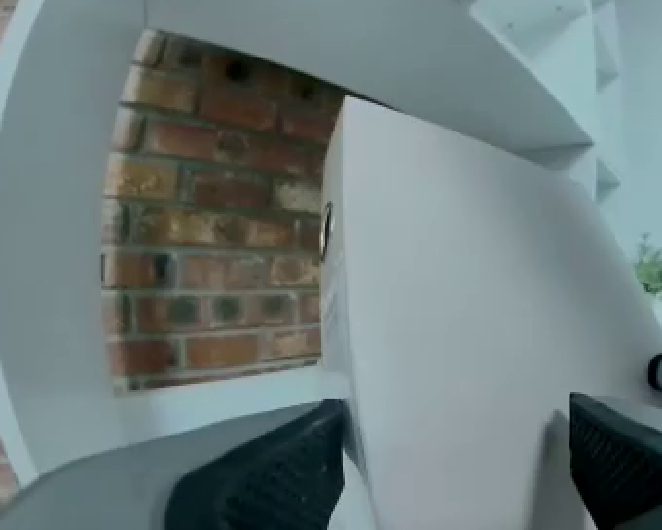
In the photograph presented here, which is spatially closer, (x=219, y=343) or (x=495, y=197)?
(x=495, y=197)

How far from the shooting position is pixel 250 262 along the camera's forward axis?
18.65 inches

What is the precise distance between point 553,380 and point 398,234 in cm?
7.7

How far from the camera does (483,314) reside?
3.47 inches

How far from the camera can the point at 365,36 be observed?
0.954 ft

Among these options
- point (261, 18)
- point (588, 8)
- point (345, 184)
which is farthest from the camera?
point (588, 8)

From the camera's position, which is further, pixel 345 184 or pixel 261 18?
pixel 261 18

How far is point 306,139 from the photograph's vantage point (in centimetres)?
48.2

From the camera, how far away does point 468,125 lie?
467 millimetres

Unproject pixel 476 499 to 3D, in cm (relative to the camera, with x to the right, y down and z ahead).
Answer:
(3.3, 6.6, 6.2)

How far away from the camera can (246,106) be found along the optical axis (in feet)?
1.44

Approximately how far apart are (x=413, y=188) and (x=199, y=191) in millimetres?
400

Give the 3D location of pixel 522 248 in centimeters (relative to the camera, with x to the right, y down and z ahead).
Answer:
(7.4, -0.6, 9.8)

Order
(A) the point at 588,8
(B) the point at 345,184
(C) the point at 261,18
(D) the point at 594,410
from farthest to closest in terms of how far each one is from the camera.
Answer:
(A) the point at 588,8 > (C) the point at 261,18 > (B) the point at 345,184 > (D) the point at 594,410

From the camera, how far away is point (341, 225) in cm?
10.1

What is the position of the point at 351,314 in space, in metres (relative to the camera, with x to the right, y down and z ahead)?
(0.005, 0.014, 0.086)

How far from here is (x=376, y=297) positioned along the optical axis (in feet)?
0.29

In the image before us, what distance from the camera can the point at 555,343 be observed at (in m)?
0.09

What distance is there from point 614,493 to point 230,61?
56.8cm

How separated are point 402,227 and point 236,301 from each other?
413 mm

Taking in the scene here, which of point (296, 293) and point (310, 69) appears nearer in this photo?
point (310, 69)

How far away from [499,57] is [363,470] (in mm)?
391

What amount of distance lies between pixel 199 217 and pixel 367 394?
42.3cm
